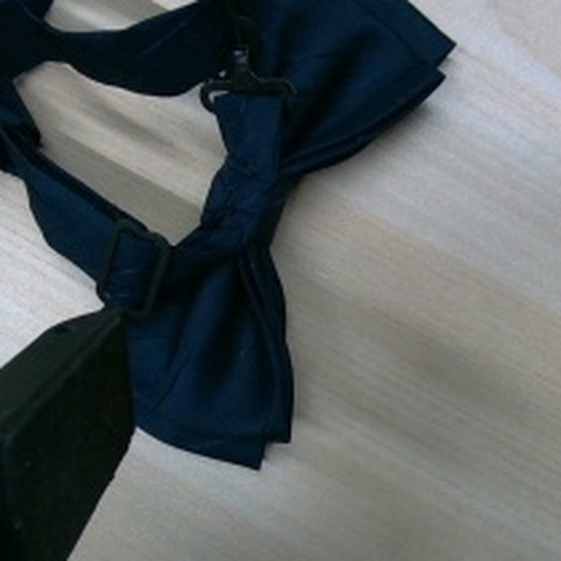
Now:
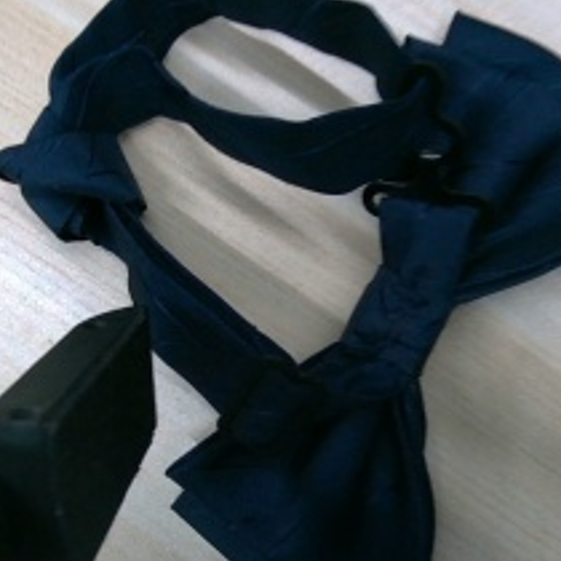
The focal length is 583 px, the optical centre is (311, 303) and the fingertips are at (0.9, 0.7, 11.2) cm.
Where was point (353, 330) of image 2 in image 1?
[206, 210]
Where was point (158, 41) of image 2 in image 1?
out of view
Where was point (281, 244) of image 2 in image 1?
[156, 156]
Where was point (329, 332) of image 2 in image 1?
[195, 220]
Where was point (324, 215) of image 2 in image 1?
[190, 128]
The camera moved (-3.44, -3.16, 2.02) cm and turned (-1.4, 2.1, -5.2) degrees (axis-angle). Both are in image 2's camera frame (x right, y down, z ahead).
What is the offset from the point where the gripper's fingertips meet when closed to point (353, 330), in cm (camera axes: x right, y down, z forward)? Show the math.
Match in image 1: (206, 210)
Lens distortion: small
Without the rotation = (206, 210) rotated by (1.4, -2.1, 5.2) degrees = (193, 184)
Disparity in x = 193 - 353 = -160 px
Pixels from centre = 193 - 311 = -118 px
Depth = (focal length · move right - pixels from centre · move ahead) / disparity = (583 · (-3.44) - (-118) · 2.02) / (-160) = (-2005.52 - (-238.36)) / (-160) = -1767.16 / (-160) = 11.0 cm
Right of the camera = (x - centre x) · depth / focal length = (353 - 311) · 11.0 / 583 = 0.8 cm
Down from the camera = (y - centre y) · depth / focal length = (330 - 303) · 11.0 / 583 = 0.5 cm
From the fingertips = (right, down, depth) - fingertips = (0.8, 0.5, 11.0) - (0.9, 0.7, 11.2) = (-0.1, -0.2, -0.2) cm
Between the fingers? yes
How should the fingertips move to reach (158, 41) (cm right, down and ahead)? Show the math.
Match in image 1: out of view, so can't triangulate
Estimated depth ≈ 12.0 cm
Right of the camera = (x - centre x) · depth / focal length = (158 - 311) · 12.0 / 583 = -3.1 cm
Down from the camera = (y - centre y) · depth / focal length = (41 - 303) · 12.0 / 583 = -5.4 cm
From the fingertips = (right, down, depth) - fingertips = (-3.1, -5.4, 12.0) - (0.9, 0.7, 11.2) = (-4.0, -6.1, 0.8) cm
Between the fingers? no
